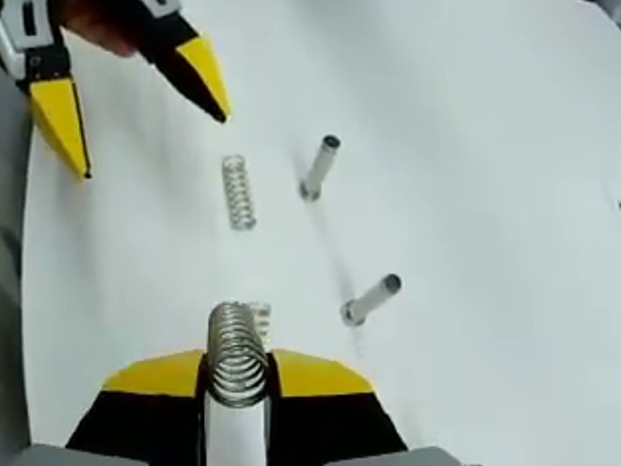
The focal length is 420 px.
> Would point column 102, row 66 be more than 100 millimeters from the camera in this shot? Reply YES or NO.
YES.
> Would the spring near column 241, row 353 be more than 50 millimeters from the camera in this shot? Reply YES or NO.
YES.
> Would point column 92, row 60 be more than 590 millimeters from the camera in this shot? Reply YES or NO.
NO.
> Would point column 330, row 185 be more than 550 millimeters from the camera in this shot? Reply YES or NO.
NO.
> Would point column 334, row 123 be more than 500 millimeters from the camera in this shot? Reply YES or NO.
NO.
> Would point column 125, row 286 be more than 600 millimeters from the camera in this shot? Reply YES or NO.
NO.
